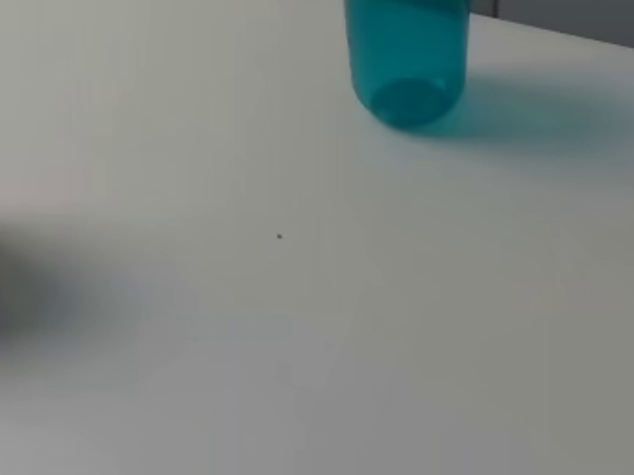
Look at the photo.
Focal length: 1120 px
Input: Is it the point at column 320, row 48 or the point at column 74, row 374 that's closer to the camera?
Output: the point at column 74, row 374
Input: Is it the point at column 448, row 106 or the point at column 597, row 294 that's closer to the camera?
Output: the point at column 597, row 294
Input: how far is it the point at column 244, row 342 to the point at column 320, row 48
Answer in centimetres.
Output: 19.1 centimetres
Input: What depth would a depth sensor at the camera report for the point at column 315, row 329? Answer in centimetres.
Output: 42.1 centimetres
